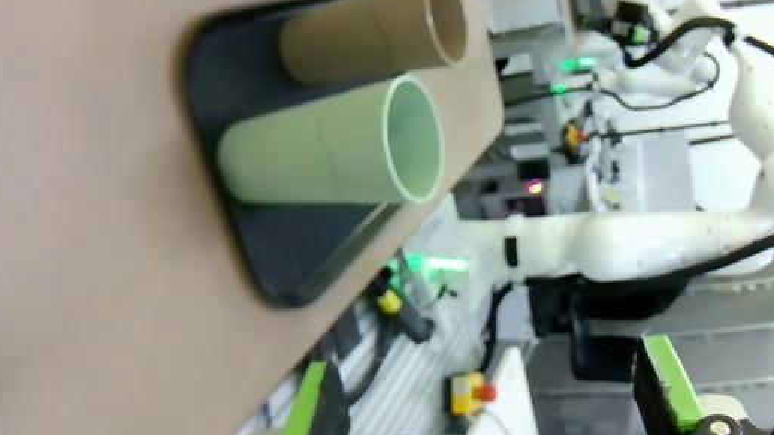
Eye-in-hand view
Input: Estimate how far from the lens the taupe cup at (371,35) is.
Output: Looking through the camera, the taupe cup at (371,35) is about 43.1 centimetres away.
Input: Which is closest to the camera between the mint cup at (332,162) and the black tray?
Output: Weighing the mint cup at (332,162) against the black tray for camera distance, the nearer is the mint cup.
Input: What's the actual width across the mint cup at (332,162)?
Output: Measured across, the mint cup at (332,162) comes to 7.2 centimetres.
